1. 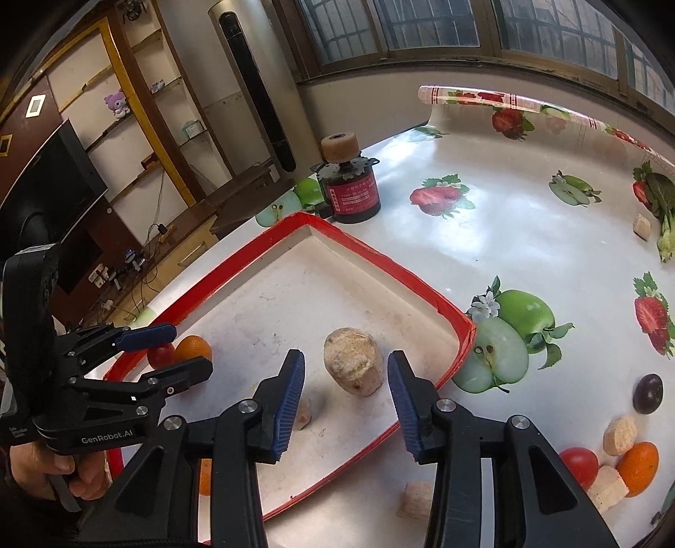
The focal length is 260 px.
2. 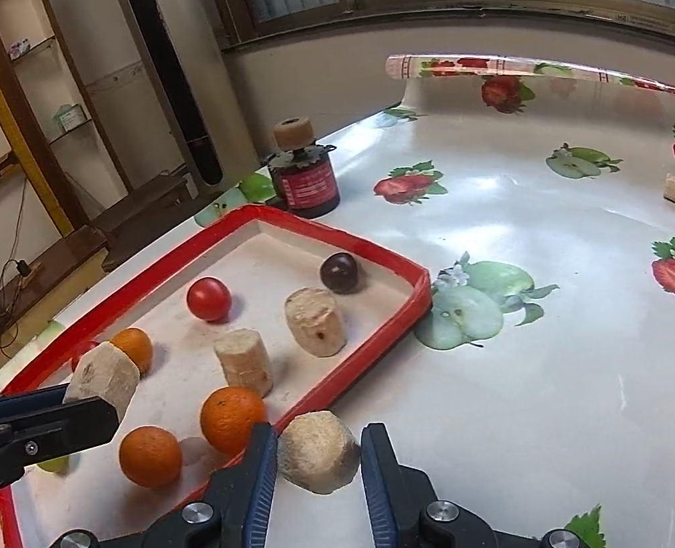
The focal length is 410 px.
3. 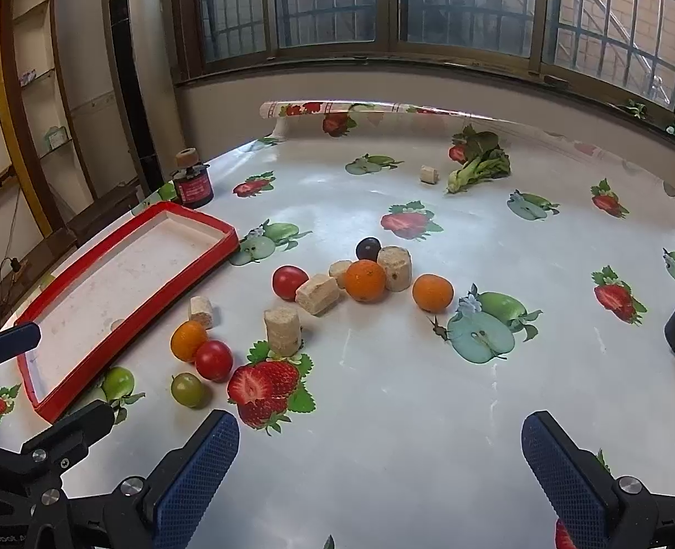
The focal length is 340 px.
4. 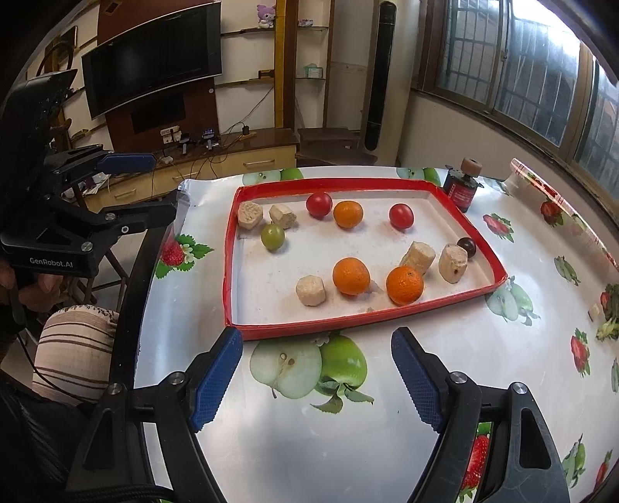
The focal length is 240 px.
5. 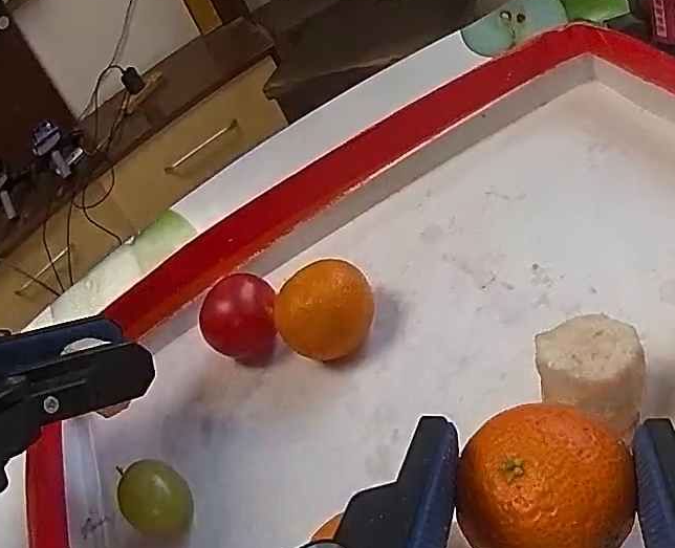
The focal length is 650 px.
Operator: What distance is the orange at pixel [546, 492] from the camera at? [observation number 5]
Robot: ~10.2 cm
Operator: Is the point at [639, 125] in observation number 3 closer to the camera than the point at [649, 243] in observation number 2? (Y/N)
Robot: N
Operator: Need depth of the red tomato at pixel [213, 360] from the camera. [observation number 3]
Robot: ~24.8 cm
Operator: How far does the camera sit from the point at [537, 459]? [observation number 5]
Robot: ~10.6 cm
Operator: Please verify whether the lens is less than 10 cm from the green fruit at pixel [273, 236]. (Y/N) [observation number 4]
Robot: N
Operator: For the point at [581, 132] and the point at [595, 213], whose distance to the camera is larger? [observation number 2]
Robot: the point at [581, 132]
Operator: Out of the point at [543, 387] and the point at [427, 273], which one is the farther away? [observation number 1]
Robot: the point at [427, 273]
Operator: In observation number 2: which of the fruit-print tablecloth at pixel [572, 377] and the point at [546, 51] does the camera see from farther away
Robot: the point at [546, 51]
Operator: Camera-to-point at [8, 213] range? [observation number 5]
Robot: ~171.1 cm
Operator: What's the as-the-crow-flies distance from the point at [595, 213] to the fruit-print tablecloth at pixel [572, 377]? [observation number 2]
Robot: ~18.0 cm
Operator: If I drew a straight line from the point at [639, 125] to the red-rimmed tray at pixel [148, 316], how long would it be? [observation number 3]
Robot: ~143.2 cm
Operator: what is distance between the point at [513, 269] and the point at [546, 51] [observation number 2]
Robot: ~111.3 cm
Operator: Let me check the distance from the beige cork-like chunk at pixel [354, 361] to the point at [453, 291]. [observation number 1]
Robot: ~9.7 cm
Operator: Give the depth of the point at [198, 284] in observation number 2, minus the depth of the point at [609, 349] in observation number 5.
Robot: 13.7 cm
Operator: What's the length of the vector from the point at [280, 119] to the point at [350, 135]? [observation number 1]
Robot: ~164.1 cm
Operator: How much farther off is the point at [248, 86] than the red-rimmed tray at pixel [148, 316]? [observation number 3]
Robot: ~130.6 cm
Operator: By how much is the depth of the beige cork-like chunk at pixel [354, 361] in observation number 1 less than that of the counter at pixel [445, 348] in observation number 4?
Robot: 4.8 cm
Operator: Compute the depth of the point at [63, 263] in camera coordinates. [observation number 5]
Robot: ~170.7 cm
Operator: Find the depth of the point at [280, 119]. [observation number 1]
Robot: ~142.8 cm
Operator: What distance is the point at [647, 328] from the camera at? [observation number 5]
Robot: ~18.0 cm
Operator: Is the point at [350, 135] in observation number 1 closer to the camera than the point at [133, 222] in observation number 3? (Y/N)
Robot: Y
